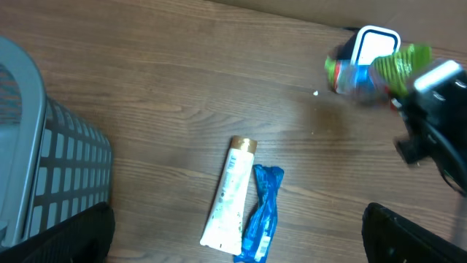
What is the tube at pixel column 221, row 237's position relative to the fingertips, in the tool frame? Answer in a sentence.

In the end effector's own frame, reaching the tube at pixel column 221, row 237 takes a move of 2.4 centimetres left, 29.2 centimetres down and 23.3 centimetres forward.

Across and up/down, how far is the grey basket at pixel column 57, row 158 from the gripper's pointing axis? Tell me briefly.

Shift 18.4 centimetres left and 5.9 centimetres down.

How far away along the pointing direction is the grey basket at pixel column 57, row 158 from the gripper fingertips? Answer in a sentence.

Moving straight along its axis, the tool tip reaches the level of the grey basket at pixel column 57, row 158 after 13.6 centimetres.

